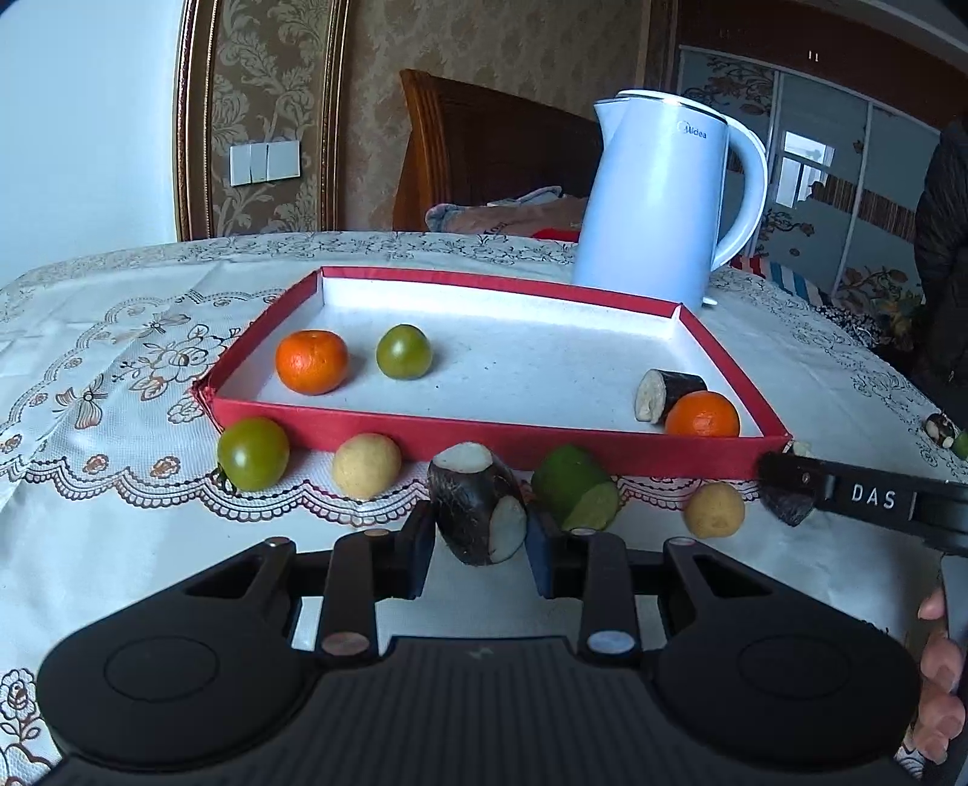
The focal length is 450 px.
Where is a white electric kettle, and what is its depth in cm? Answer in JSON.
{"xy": [659, 200], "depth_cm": 37.0}
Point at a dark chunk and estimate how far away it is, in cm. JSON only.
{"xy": [665, 393], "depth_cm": 23.7}
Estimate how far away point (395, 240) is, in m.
0.567
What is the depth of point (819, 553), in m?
0.180
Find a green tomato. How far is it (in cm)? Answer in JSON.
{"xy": [403, 352], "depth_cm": 26.2}
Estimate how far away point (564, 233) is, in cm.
113.9
